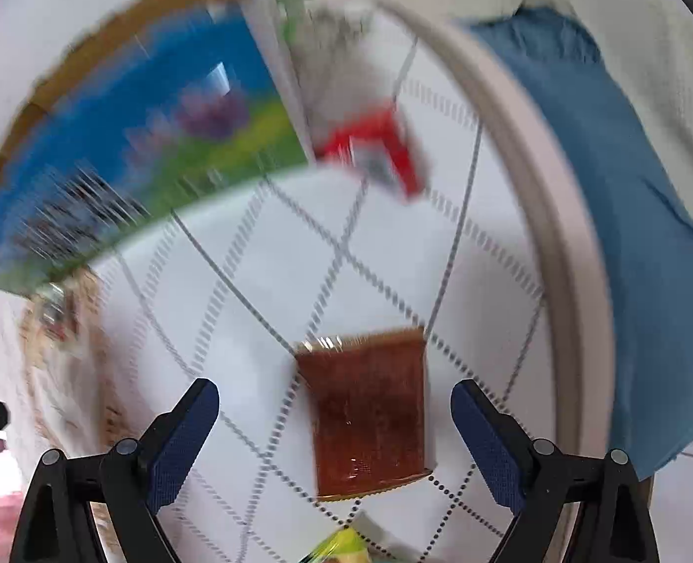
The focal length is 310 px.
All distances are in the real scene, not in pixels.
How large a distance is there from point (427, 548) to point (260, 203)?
236 mm

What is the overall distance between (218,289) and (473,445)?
0.510ft

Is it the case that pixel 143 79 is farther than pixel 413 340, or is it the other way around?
pixel 413 340

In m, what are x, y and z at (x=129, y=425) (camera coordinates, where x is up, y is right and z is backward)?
(-0.105, -0.161, -0.167)

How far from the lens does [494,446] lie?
0.070 m

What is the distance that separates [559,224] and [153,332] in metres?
0.263

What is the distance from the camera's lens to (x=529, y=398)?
0.134m

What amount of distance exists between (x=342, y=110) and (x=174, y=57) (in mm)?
127

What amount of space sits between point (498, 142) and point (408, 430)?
180mm

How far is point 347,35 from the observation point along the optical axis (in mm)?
217

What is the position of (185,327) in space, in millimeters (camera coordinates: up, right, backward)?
(-28, -100, -171)

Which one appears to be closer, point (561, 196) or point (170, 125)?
point (170, 125)

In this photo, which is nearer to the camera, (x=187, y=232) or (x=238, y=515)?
(x=238, y=515)

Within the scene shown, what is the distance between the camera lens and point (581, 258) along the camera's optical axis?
0.139 m

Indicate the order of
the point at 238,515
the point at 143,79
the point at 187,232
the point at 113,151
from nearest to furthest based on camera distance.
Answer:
the point at 143,79, the point at 113,151, the point at 238,515, the point at 187,232

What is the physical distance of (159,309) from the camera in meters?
0.176

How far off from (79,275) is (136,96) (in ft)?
0.661

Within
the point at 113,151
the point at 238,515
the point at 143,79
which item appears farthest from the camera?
the point at 238,515

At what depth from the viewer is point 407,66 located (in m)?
0.191

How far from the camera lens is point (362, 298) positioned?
0.158 metres

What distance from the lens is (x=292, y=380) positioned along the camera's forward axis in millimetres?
154

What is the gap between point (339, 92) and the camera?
0.636ft

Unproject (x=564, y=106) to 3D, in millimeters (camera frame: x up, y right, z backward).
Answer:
(131, 161, -155)
